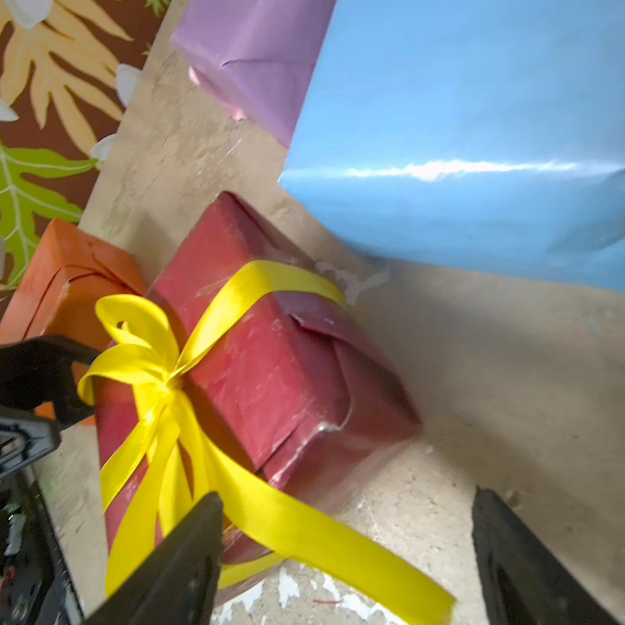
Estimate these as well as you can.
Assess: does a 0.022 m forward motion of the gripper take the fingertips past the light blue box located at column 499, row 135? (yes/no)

no

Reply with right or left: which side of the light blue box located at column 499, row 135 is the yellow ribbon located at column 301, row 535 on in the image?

left

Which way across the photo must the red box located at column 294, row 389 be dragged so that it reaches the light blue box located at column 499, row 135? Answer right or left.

right

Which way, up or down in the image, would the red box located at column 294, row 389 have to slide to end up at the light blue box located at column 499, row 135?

up

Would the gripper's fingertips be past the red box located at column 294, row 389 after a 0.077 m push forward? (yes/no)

yes

